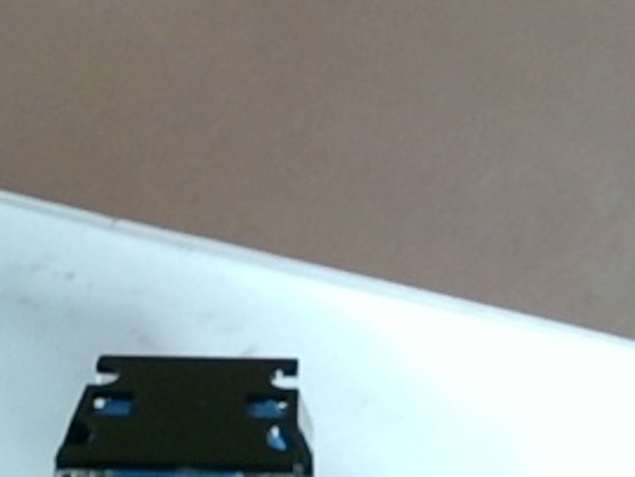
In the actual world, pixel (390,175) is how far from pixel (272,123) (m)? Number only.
0.052
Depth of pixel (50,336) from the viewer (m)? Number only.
0.245
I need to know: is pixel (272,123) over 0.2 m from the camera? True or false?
true
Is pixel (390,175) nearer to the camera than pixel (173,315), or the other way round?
pixel (173,315)
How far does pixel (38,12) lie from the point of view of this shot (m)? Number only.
0.381
